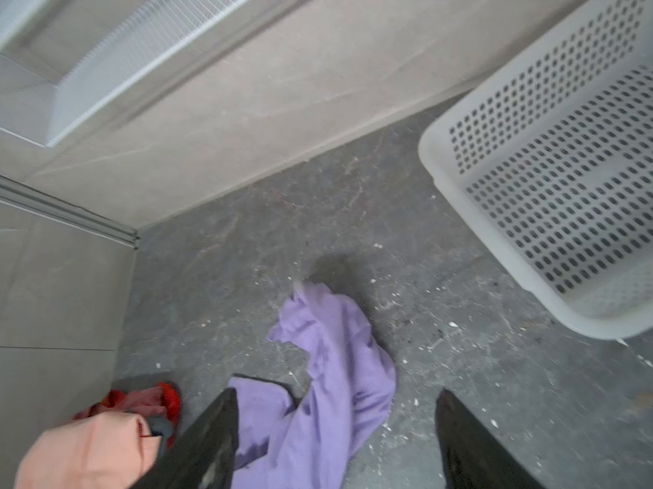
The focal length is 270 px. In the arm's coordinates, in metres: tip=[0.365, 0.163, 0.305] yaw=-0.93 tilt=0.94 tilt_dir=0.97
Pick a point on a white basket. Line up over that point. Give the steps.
White basket: pixel (587, 160)
Spot straight below the gripper: (430, 377)
Gap right in the picture: about 0.225 m
Gap up in the picture: about 0.236 m
Picture right, in the arm's axes = (cos(yaw), sin(yaw)) = (cos(-0.93), sin(-0.93)) = (0.598, -0.802)
Picture up, in the arm's axes = (-sin(yaw), cos(yaw)) = (0.802, 0.598)
Move = gap right * picture right + gap up * picture up = 0.225 * (0.598, -0.802) + 0.236 * (0.802, 0.598) = (0.324, -0.039) m
New position = tip + move = (0.365, 0.163) + (0.324, -0.039) = (0.689, 0.124) m
Distance to move = sqrt(0.324^2 + (-0.039)^2) = 0.326 m
Lined up already (within 0.02 m)? 0.326 >= 0.02, so no
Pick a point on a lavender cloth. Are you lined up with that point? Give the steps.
Lavender cloth: pixel (298, 445)
Spot straight below the gripper: (430, 377)
Gap right in the picture: about -0.189 m
Gap up in the picture: about -0.080 m
Picture right, in the arm's axes = (cos(yaw), sin(yaw)) = (cos(-0.93), sin(-0.93)) = (0.598, -0.802)
Picture up, in the arm's axes = (-sin(yaw), cos(yaw)) = (0.802, 0.598)
Move = gap right * picture right + gap up * picture up = -0.189 * (0.598, -0.802) + (-0.080) * (0.802, 0.598) = (-0.177, 0.104) m
New position = tip + move = (0.365, 0.163) + (-0.177, 0.104) = (0.188, 0.267) m
Distance to move = sqrt((-0.177)^2 + 0.104^2) = 0.205 m
Lined up (within 0.02 m)? 0.205 >= 0.02, so no
